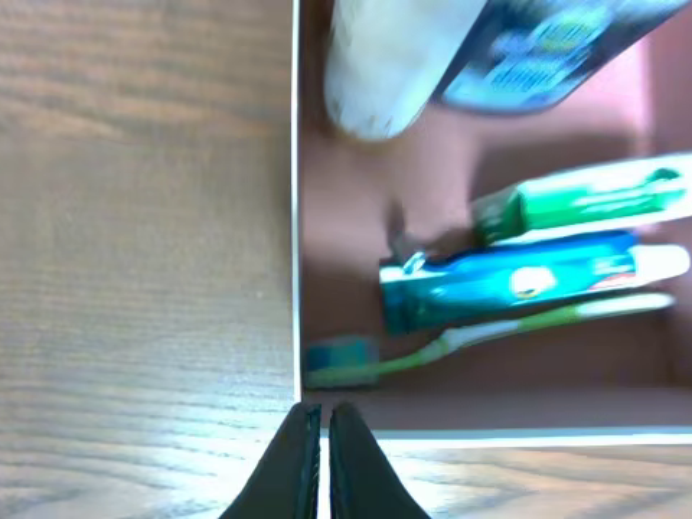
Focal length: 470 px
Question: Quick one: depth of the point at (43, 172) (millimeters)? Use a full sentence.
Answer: In this image, the depth of the point at (43, 172) is roughly 234 mm.

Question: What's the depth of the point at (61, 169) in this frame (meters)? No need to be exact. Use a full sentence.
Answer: The point at (61, 169) appears at a camera distance of 0.24 m.

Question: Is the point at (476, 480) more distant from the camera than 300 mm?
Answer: No.

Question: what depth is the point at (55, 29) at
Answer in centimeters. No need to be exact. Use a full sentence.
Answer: The distance from the camera to the point at (55, 29) is 24 cm.

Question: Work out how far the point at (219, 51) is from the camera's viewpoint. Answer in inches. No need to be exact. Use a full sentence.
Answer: Along the camera's viewing axis, the point at (219, 51) is 10 in out.

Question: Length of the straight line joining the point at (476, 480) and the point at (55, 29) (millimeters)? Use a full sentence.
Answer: The distance of the point at (476, 480) from the point at (55, 29) is about 326 mm.

